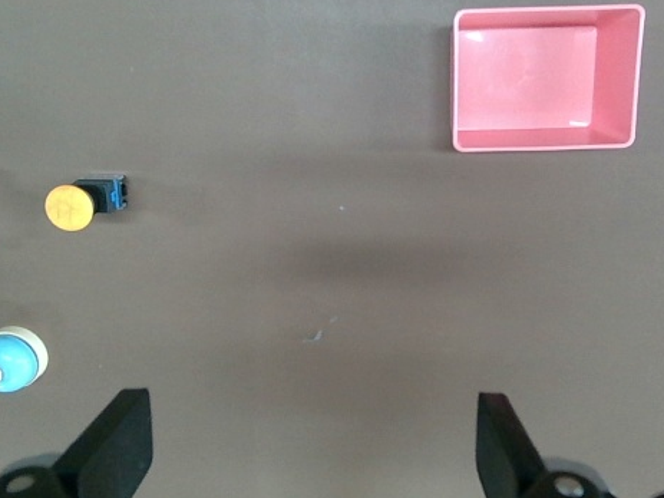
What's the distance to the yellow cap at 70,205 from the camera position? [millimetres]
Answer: about 455 mm
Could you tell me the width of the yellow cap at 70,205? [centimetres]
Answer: about 4.1 cm
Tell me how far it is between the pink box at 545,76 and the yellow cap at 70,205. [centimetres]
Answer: about 42.4 cm
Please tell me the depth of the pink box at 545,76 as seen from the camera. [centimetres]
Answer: about 49.8 cm
